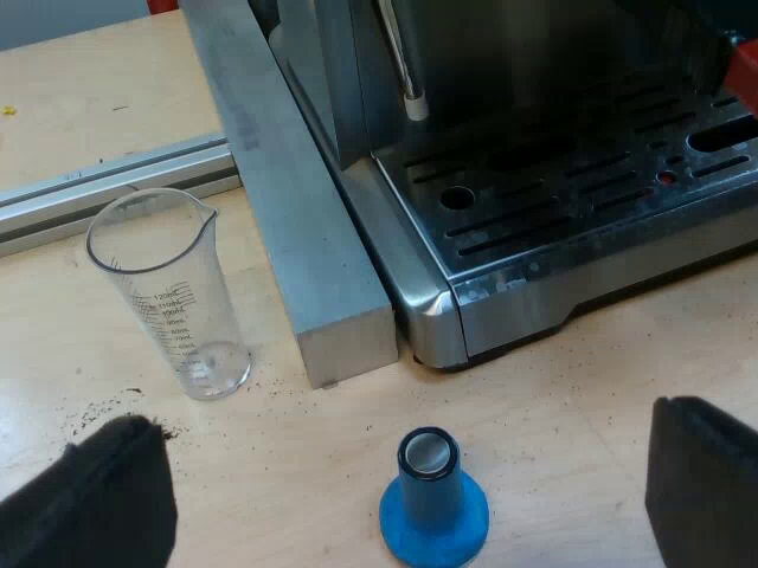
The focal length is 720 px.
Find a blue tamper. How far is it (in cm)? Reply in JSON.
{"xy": [434, 509], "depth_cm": 29.8}
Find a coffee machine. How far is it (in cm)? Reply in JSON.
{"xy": [569, 189], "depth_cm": 39.4}
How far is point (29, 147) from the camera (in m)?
0.55
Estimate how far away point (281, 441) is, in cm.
37.1
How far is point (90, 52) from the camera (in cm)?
62.9
